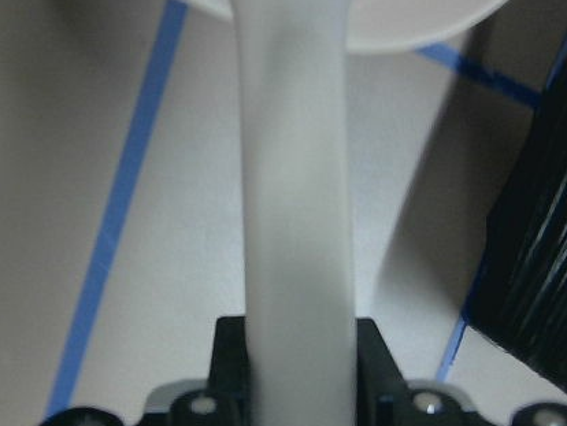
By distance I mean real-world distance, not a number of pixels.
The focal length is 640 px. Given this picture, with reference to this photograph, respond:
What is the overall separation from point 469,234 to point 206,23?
206 mm

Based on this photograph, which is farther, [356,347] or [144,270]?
[144,270]

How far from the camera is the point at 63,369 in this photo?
10.84 inches

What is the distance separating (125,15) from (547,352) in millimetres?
272

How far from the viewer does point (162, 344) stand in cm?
29.7

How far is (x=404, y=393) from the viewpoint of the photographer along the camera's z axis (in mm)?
116

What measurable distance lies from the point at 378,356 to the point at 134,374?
0.19 m

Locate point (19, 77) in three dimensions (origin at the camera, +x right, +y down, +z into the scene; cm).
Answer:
(-9.7, -5.0, 23.1)

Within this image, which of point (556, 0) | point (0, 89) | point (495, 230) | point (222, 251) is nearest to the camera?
point (0, 89)

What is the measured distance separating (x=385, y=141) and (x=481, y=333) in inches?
5.64

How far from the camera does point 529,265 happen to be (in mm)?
365

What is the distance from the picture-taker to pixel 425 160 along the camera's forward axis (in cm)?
34.7

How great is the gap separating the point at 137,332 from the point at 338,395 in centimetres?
17.3

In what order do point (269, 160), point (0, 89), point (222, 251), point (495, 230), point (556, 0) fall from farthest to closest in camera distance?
1. point (495, 230)
2. point (556, 0)
3. point (222, 251)
4. point (0, 89)
5. point (269, 160)

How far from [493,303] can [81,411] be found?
0.32m

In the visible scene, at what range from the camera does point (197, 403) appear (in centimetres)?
10.9

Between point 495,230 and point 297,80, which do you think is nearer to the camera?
point 297,80

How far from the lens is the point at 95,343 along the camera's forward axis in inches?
11.00

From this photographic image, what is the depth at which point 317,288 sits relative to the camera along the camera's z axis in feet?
0.44

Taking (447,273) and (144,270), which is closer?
(144,270)

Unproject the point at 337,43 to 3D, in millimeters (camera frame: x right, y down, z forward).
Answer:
(12, -37, 140)

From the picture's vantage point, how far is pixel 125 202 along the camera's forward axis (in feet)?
0.88

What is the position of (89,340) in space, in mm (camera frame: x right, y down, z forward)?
(-85, 56, 277)
